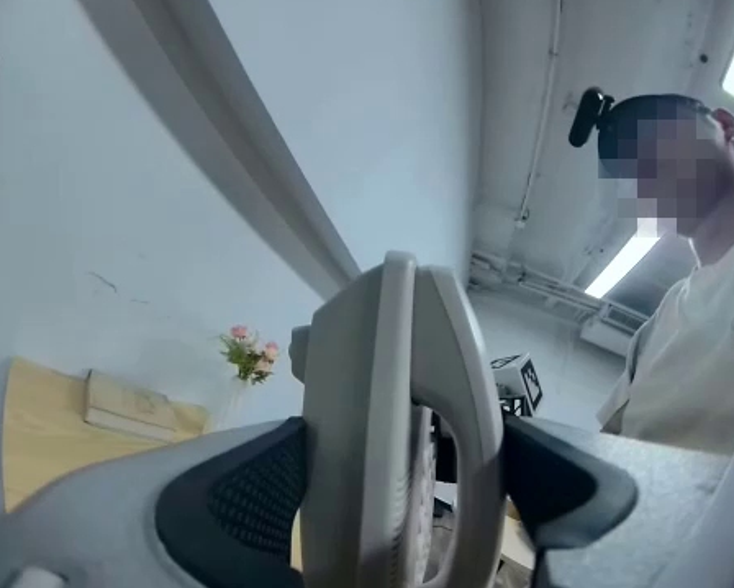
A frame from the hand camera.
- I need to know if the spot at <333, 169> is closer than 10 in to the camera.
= No.
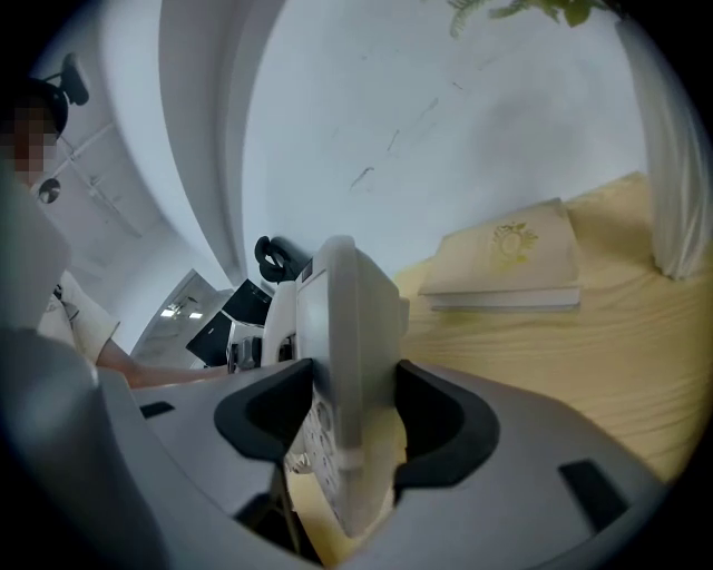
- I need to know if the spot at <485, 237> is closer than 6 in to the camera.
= No.
